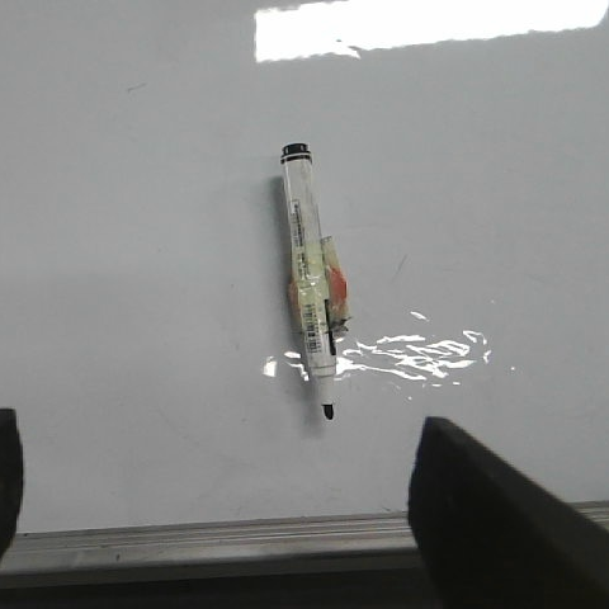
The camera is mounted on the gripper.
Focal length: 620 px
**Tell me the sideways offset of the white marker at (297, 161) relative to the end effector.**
Right 0.042 meters.

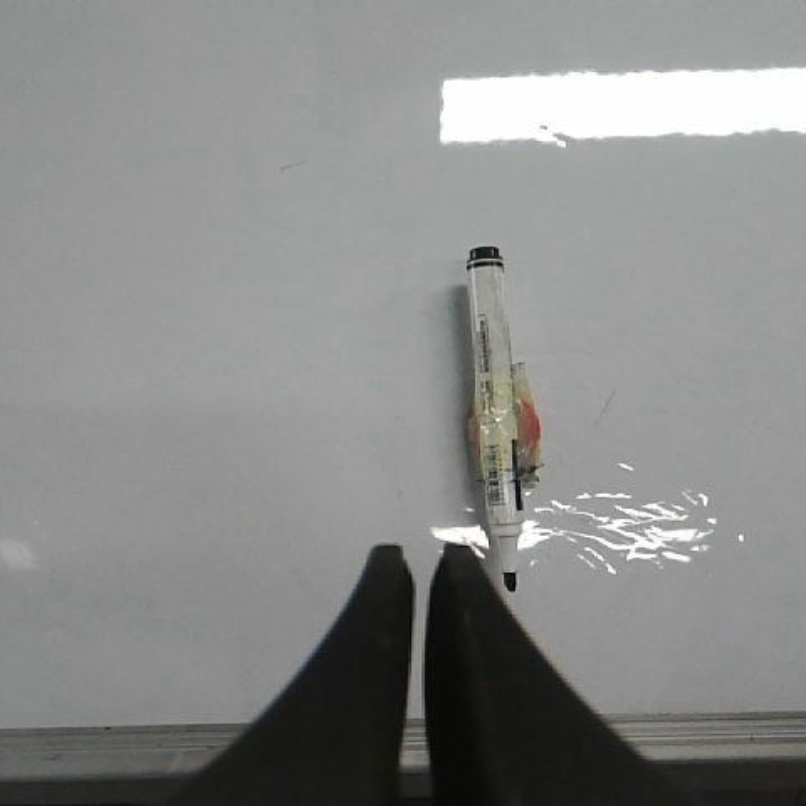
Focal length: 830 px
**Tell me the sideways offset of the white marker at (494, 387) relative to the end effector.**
Right 0.032 meters.

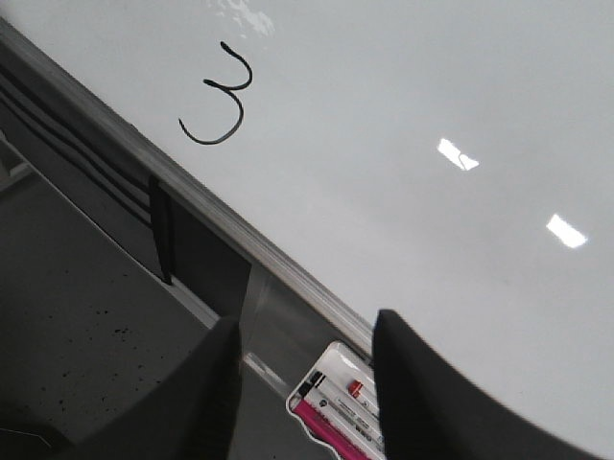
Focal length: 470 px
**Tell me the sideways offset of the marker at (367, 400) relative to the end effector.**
Right 0.059 meters.

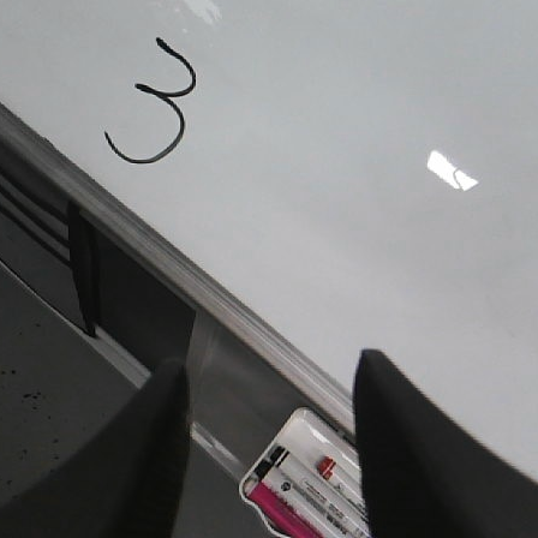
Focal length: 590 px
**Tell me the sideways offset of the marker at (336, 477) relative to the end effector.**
Right 0.050 meters.

